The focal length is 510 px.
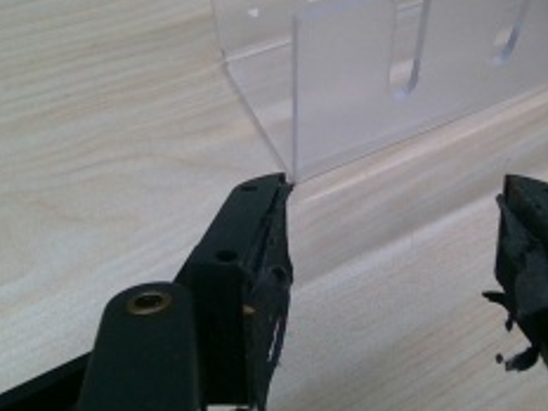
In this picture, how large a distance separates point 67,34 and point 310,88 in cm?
13.1

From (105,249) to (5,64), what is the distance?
9.6cm

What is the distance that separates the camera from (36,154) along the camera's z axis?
0.189 m

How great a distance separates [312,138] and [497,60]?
0.227 ft

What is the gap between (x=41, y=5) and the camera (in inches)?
9.14

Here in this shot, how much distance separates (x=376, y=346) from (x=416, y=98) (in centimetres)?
7.9

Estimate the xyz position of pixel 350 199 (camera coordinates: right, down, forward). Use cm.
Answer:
(2.7, -0.2, 17.4)

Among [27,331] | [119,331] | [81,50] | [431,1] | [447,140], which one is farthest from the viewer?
[81,50]

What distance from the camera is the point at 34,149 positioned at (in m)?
0.191

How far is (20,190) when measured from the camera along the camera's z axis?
0.596ft

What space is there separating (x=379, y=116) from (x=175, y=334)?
4.53 inches

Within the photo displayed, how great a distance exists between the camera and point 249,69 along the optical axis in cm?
20.6

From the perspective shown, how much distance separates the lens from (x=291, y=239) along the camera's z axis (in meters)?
0.167

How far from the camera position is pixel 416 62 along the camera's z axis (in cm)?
15.0

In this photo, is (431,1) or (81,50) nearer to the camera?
(431,1)

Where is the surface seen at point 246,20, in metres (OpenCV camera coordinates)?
(-0.010, -0.070, 0.195)

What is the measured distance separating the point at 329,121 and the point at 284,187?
5.6 centimetres

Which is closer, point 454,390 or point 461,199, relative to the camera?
point 454,390

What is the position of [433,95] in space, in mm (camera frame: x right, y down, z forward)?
(54, -37, 166)

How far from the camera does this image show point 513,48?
6.35 inches

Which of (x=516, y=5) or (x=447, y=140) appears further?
(x=447, y=140)

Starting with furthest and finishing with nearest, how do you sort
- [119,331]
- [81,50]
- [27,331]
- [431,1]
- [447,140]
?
[81,50], [447,140], [27,331], [431,1], [119,331]

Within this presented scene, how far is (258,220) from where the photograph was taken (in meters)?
0.088
